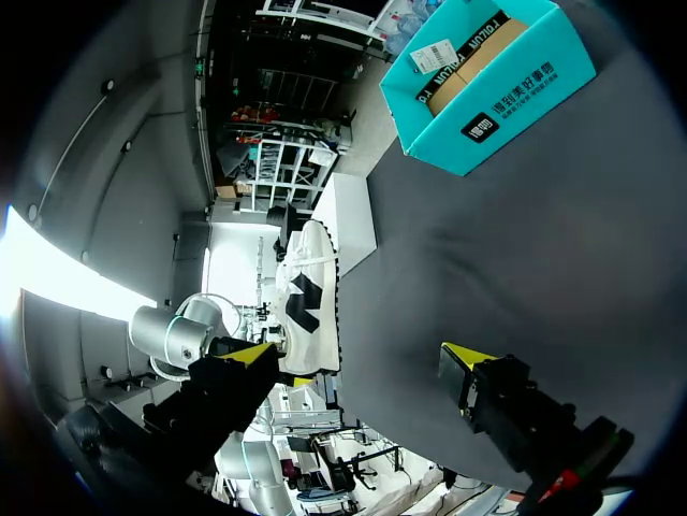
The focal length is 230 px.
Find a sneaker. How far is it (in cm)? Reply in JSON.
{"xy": [304, 306], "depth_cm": 35.7}
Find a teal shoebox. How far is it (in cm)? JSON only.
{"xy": [476, 118], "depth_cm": 26.7}
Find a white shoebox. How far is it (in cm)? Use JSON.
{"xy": [341, 209], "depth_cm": 74.4}
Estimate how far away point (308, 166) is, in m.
4.304
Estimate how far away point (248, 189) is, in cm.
423.7
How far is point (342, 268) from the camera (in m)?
0.923
